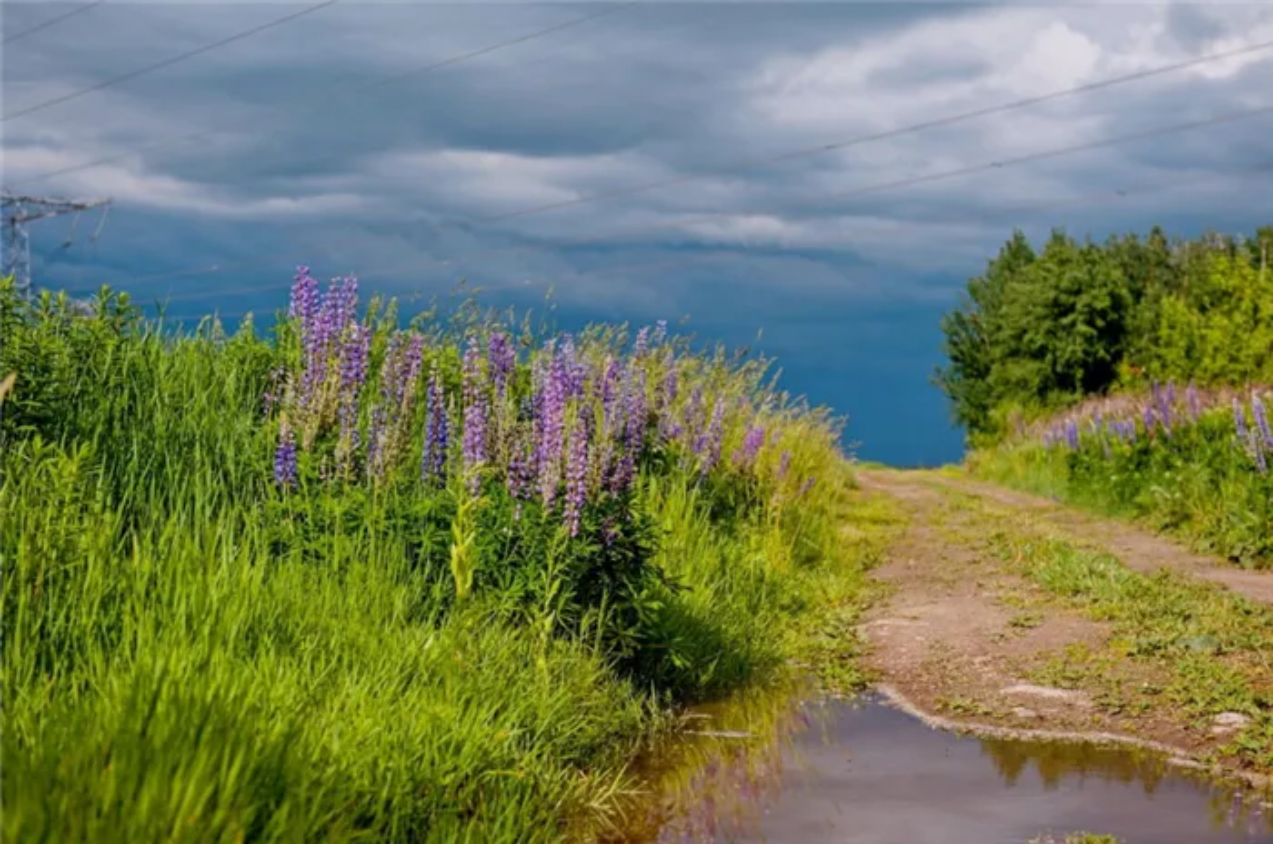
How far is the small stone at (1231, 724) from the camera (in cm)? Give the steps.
Endpoints: (1212, 720), (1250, 720)
Real size: about 19.3 cm
Size in the image = 1250 - 1212 = 38 px
Focal length: about 1230 px
Depth = focal length * real size / size in the image = 1230 * 19.3 / 38 = 624.7 cm
